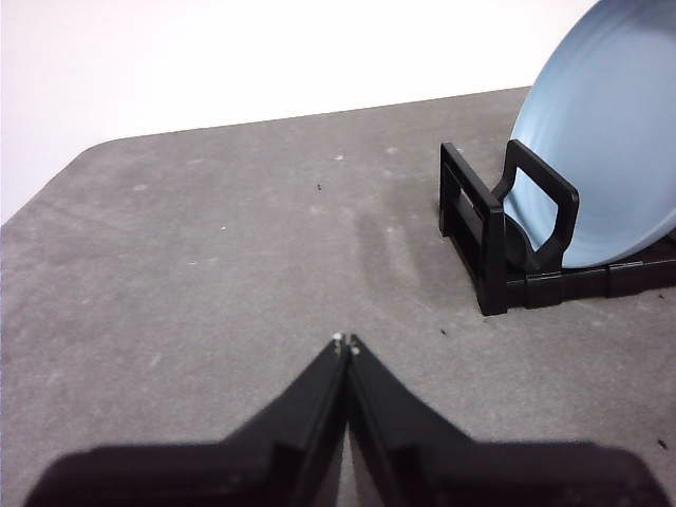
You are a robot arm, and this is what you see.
1. Depth to the blue plate @ [602, 138], please.
13.7in
2. Work out how far the plate rack @ [496, 238] is from the bare grey worktop @ [212, 243].
10.3in
3. Determine the distance from the blue plate @ [602, 138] to pixel [642, 77].
1.8in
